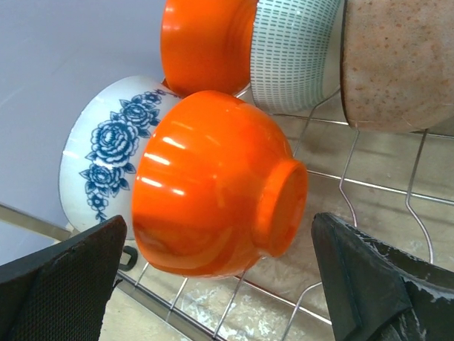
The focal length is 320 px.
- Advance the TCP 35mm along its approach direction: would it remain short of the blue-patterned bowl at (125,111)? True or false?
- true
- Exercise: find the lateral displacement from the fingertips to the blue-patterned bowl at (125,111).
- 58mm left
